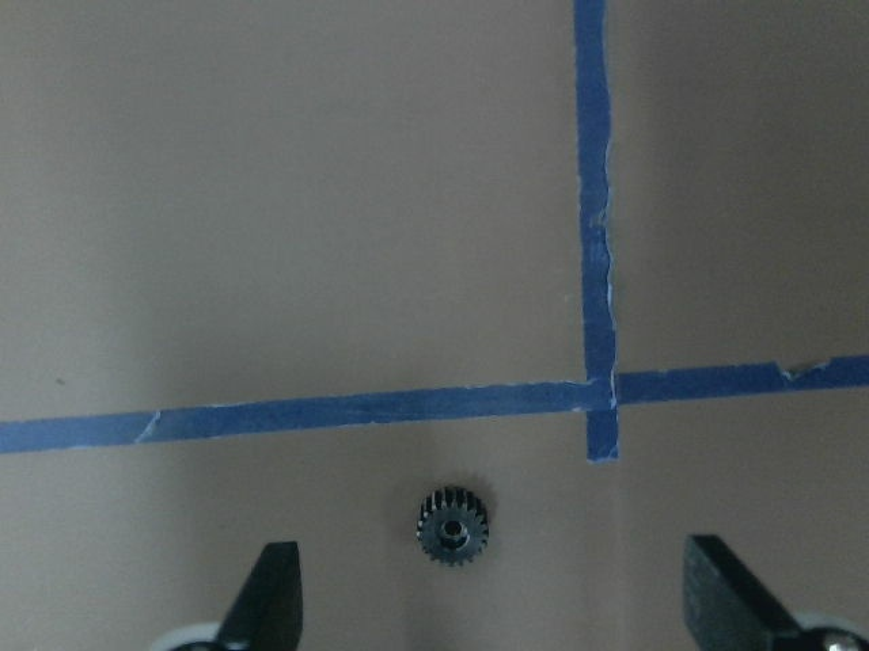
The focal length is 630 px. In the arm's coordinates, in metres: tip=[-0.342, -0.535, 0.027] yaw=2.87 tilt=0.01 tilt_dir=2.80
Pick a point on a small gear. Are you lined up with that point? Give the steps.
Small gear: at (454, 521)
Going straight down, the gripper lands at: (477, 500)
Offset right in the picture ~ -0.007 m
Offset up in the picture ~ -0.005 m
Picture right, in the arm's axes = (cos(yaw), sin(yaw)) = (cos(2.87), sin(2.87)) = (-0.963, 0.268)
Picture up, in the arm's axes = (-sin(yaw), cos(yaw)) = (-0.268, -0.963)
Move = offset right * picture right + offset up * picture up = -0.007 * (-0.963, 0.268) + (-0.005) * (-0.268, -0.963) = (0.008, 0.003) m
New position = tip + move = (-0.342, -0.535) + (0.008, 0.003) = (-0.334, -0.532) m
Length of the move = sqrt(0.008**2 + 0.003**2) = 0.009 m
Lined up (within 0.02 m)? 0.009 < 0.02, so yes
